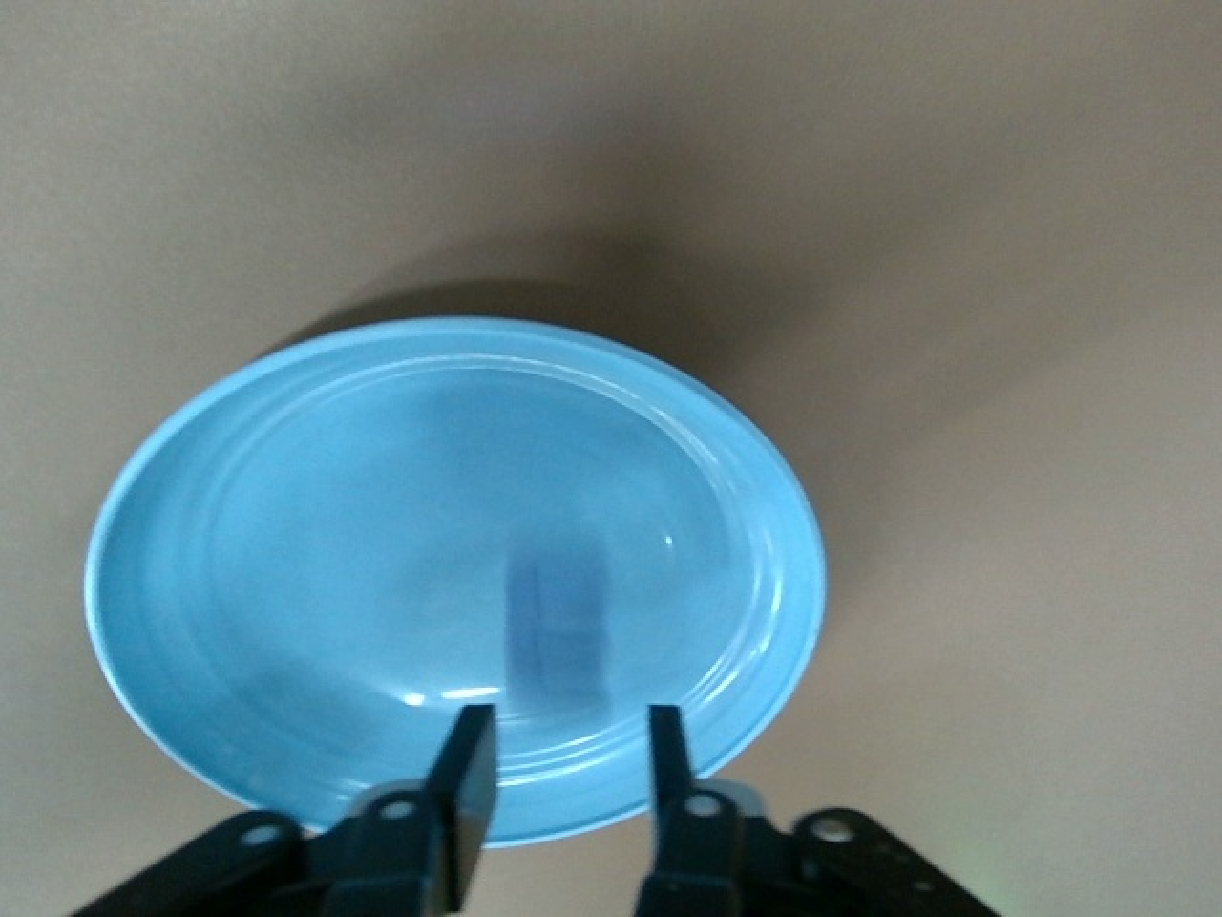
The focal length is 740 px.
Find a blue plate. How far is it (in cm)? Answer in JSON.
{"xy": [289, 554], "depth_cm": 20.8}
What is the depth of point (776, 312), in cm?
19.5
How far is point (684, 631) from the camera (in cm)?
23.9
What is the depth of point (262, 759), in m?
0.23
